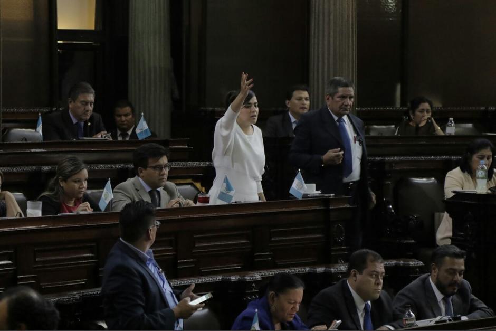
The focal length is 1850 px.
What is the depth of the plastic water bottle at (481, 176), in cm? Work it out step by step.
Endpoints: (481, 160), (482, 193)
True size ≈ 23.6 cm
Size in pixels = √((482 − 481)² + (193 − 160)²) = 33 px
Distance = focal length × true size ÷ size in pixels = 1850 × 23.6 ÷ 33 = 1323.0 cm
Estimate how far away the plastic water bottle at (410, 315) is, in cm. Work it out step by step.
Endpoints: (407, 304), (410, 327)
True size ≈ 10.4 cm
Size in pixels = √((410 − 407)² + (327 − 304)²) = 23 px
Distance = focal length × true size ÷ size in pixels = 1850 × 10.4 ÷ 23 = 836.5 cm
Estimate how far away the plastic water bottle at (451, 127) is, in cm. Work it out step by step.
Endpoints: (451, 117), (450, 135)
True size ≈ 17.8 cm
Size in pixels = √((451 − 450)² + (135 − 117)²) = 18 px
Distance = focal length × true size ÷ size in pixels = 1850 × 17.8 ÷ 18 = 1829.4 cm
